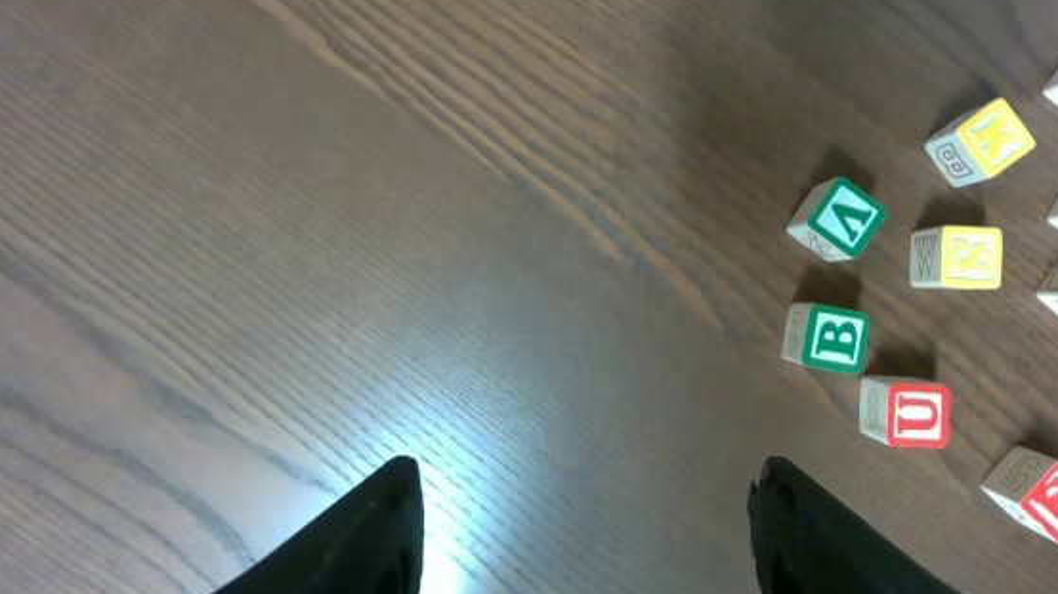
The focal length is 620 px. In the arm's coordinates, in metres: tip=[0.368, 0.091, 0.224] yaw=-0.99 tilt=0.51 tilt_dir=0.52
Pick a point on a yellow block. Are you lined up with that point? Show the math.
Yellow block: at (971, 272)
Where the gripper would land: (565, 363)
Error right in the picture ~ 0.197 m
Error up in the picture ~ 0.047 m
Picture right, in the arm's axes = (cos(yaw), sin(yaw)) = (cos(-0.99), sin(-0.99)) = (0.549, -0.836)
Picture up, in the arm's axes = (-sin(yaw), cos(yaw)) = (0.836, 0.549)
Move = error right * picture right + error up * picture up = 0.197 * (0.549, -0.836) + 0.047 * (0.836, 0.549) = (0.147, -0.139) m
New position = tip + move = (0.368, 0.091) + (0.147, -0.139) = (0.515, -0.048) m
Length of the move = sqrt(0.147**2 + (-0.139)**2) = 0.202 m
Lined up (within 0.02 m)? 0.202 >= 0.02, so no
